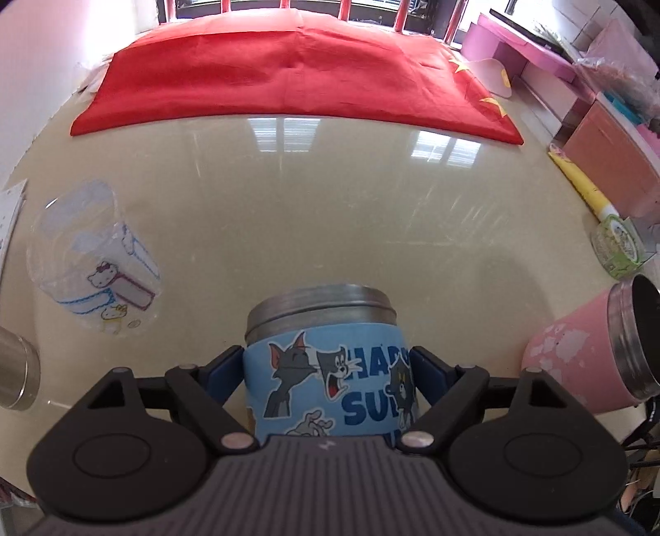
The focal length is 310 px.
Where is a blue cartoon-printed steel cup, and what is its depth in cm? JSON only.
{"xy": [326, 363], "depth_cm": 10.9}
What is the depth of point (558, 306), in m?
0.239
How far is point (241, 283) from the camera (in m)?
0.214
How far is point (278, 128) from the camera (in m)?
0.303
